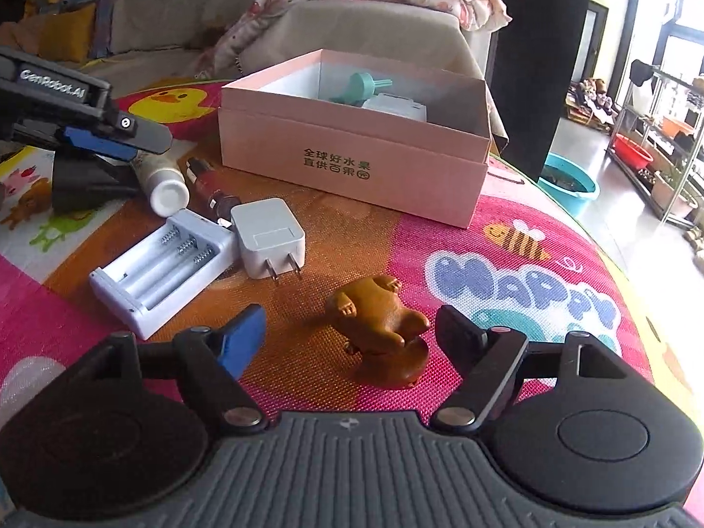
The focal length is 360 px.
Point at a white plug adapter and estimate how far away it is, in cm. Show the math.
Pixel: (269, 242)
Endpoints: (239, 247), (302, 228)
Size in the image = √((302 - 239)² + (247 - 228)²) = 66 px
Actual size ≈ 3.6 cm
Depth = focal length × actual size / size in the image = 360 × 3.6 / 66 = 19.6 cm
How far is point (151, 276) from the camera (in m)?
0.17
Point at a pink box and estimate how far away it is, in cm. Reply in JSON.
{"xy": [344, 155], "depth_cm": 24.2}
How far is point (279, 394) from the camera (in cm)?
13.9
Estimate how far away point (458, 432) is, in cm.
5.1
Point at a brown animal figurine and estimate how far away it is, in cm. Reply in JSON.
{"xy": [383, 332], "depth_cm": 13.2}
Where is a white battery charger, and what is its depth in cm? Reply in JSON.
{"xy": [160, 266], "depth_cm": 17.9}
